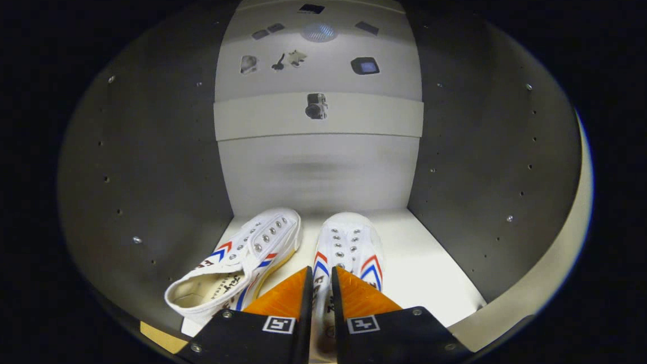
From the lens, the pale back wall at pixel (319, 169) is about twenty-nine centimetres away.
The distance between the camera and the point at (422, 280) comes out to seventeen centimetres.
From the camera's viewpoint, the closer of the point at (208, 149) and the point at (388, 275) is the point at (388, 275).
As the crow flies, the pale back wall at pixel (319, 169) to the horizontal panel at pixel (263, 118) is thirteen centimetres.
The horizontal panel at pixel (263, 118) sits twenty-five centimetres from the camera.
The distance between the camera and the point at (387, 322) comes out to six centimetres.
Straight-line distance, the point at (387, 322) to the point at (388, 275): sixteen centimetres.
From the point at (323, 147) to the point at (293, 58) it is eighteen centimetres.
